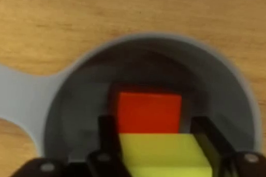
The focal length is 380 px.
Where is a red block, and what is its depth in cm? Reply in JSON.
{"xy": [149, 112], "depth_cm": 17.0}
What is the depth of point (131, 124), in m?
0.172
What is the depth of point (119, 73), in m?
0.196
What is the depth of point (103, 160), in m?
0.125
